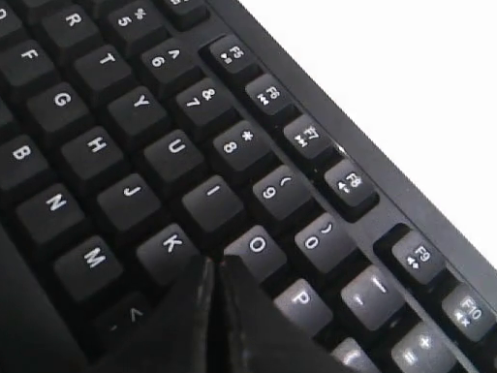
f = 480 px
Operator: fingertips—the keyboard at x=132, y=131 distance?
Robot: 60 millimetres
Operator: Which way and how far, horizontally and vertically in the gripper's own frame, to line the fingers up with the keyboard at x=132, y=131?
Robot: left 24 millimetres, up 37 millimetres
